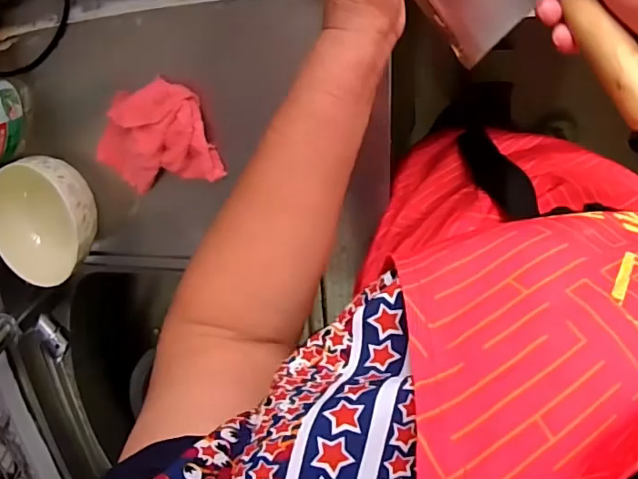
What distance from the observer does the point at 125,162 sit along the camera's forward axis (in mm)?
565

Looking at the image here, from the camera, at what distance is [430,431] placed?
174 mm

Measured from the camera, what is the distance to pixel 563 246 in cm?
23.2

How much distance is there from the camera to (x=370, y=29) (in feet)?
1.014

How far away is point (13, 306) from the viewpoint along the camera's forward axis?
0.649 meters

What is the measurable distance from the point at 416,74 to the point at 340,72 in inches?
37.83

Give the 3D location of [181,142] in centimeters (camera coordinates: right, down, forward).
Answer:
(-13.6, -9.4, 53.2)

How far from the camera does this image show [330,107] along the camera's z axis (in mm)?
321

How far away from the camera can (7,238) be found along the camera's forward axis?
59.2 centimetres

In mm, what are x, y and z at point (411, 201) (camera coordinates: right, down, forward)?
(87, -36, 529)

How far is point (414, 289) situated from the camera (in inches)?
8.93

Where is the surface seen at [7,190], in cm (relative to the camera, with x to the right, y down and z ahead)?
(-36.6, -5.9, 58.0)

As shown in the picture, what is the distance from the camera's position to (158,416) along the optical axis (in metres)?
0.267
